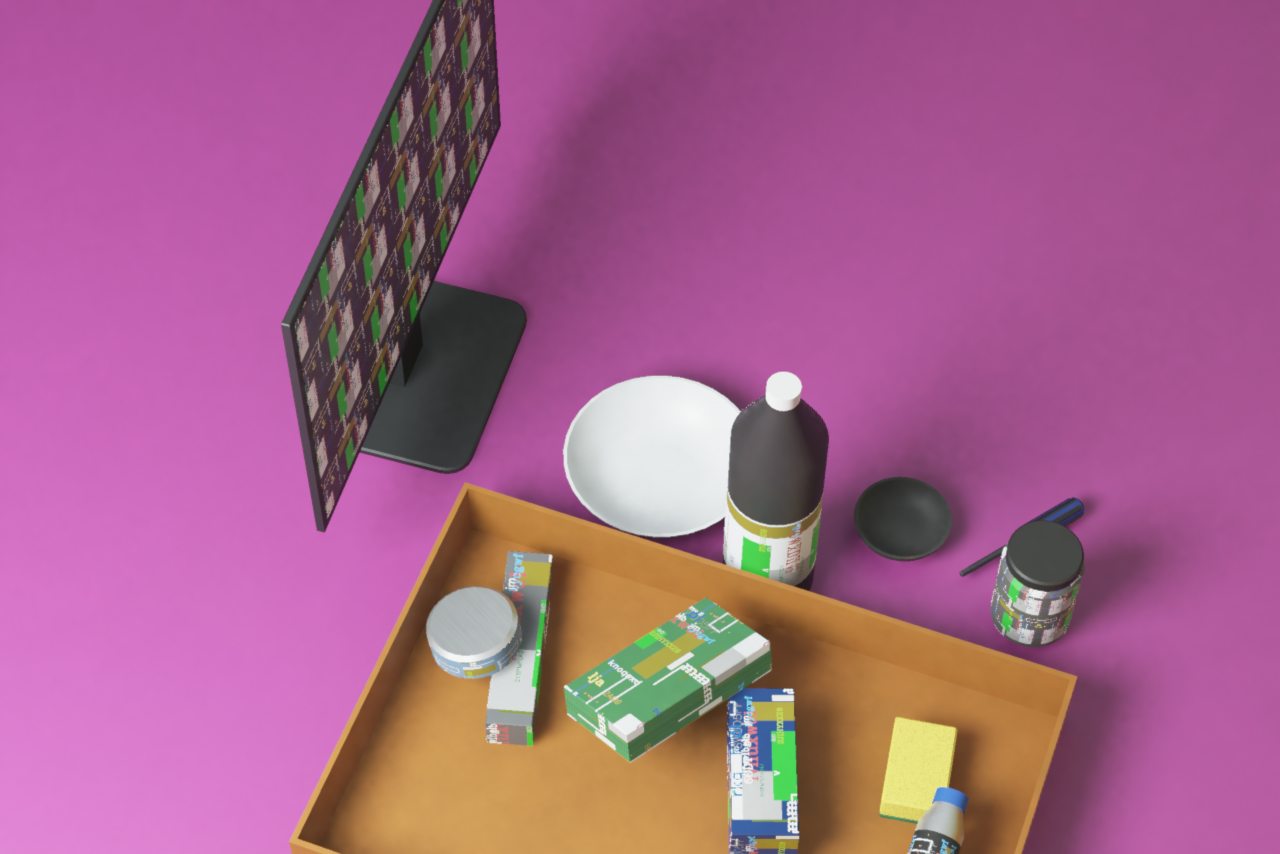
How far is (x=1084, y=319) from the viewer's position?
9.023ft

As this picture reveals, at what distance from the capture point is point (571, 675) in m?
2.51

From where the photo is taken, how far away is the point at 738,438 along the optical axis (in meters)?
2.37

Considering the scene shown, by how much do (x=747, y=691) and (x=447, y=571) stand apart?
0.33m

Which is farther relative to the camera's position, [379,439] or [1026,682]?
[379,439]

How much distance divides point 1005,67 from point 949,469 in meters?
0.54

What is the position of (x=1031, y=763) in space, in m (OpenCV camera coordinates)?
(0.359, 0.309, 2.457)

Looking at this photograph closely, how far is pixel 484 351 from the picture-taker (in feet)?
8.89

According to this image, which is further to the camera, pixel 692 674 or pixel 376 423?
pixel 376 423

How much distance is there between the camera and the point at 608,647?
8.281 feet

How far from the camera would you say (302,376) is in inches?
90.34

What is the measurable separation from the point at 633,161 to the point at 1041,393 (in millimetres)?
510

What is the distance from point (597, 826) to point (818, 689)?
249 millimetres

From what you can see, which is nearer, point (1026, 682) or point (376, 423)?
point (1026, 682)

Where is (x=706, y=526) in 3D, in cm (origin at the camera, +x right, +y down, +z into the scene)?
(6.3, 9.5, 255.5)

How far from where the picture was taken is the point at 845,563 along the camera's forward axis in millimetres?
2582

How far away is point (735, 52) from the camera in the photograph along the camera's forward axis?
9.699 feet
